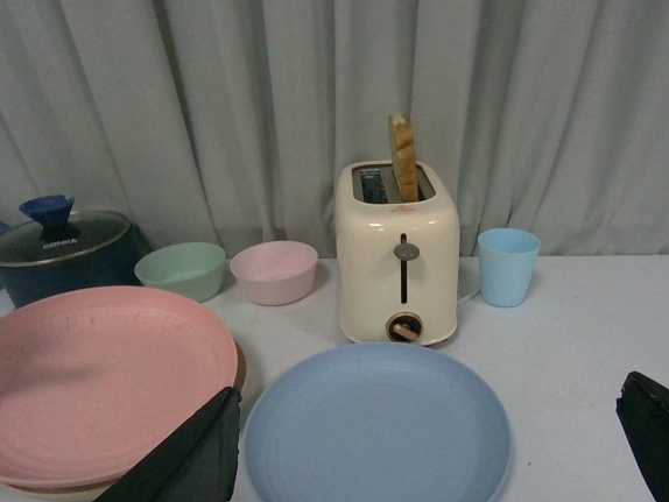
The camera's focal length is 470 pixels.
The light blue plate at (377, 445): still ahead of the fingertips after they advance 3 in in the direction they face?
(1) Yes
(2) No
(1)
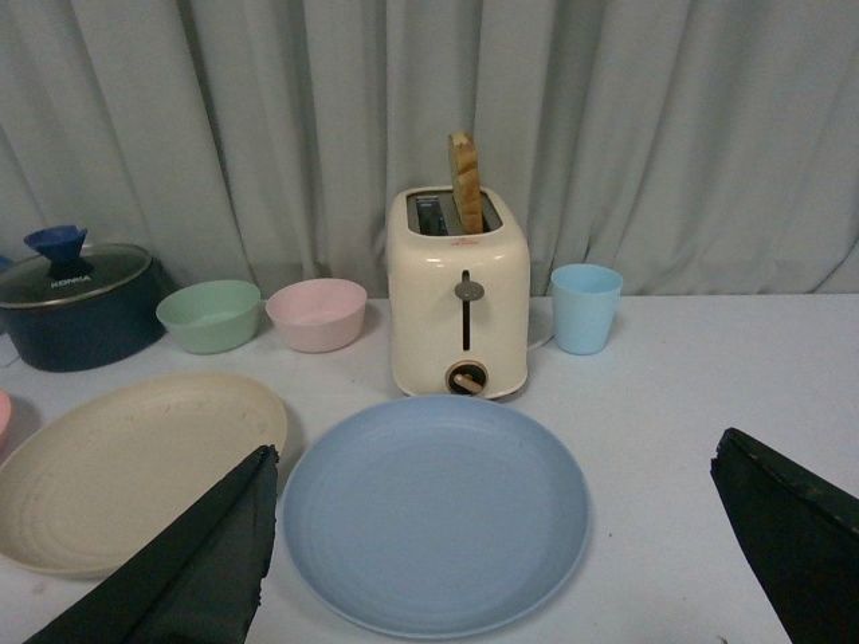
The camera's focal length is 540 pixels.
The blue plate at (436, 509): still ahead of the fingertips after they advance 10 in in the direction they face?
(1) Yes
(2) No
(2)
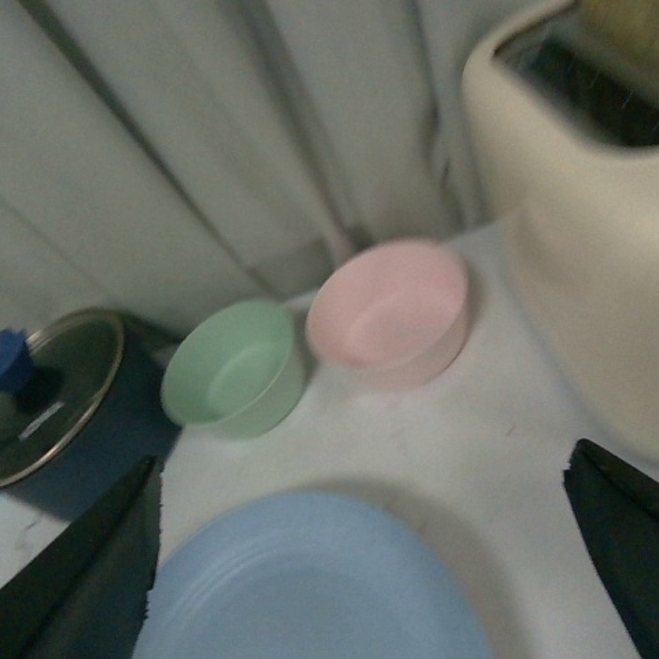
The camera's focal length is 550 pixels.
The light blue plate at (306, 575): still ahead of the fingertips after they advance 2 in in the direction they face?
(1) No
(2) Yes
(2)
